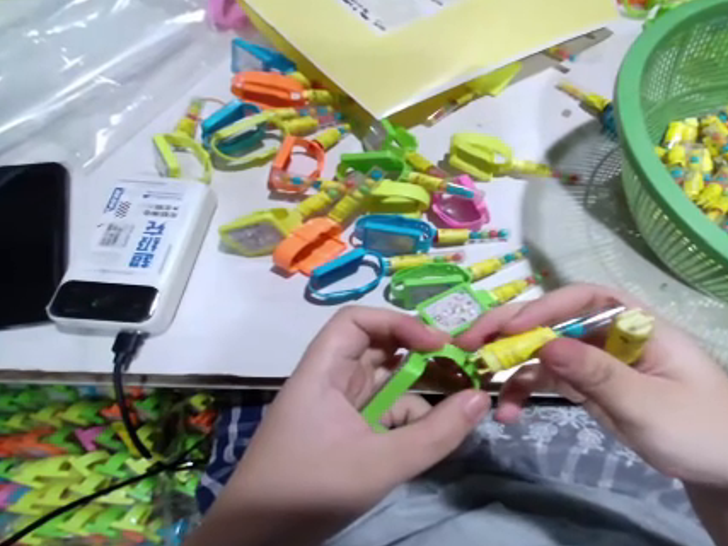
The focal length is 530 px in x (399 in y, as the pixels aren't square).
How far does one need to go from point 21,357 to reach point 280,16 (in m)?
0.434

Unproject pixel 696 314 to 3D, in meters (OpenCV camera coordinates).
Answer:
(0.253, 0.041, 0.368)

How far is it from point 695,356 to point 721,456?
0.048m

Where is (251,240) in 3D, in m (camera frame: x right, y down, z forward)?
(-0.076, -0.030, 0.399)

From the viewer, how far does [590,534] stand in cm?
33.8

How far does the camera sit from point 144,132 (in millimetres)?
473

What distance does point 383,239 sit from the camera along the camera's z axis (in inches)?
15.27

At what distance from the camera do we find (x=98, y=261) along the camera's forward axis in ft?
1.272

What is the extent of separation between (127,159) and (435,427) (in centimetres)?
40.2

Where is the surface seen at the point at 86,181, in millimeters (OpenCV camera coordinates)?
(-207, -93, 457)

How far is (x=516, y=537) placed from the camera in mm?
334

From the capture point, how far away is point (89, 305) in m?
0.371

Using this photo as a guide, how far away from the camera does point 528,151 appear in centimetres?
44.1

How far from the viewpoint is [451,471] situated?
397 millimetres

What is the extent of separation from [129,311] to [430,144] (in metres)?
0.284

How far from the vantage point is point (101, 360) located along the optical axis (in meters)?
0.394
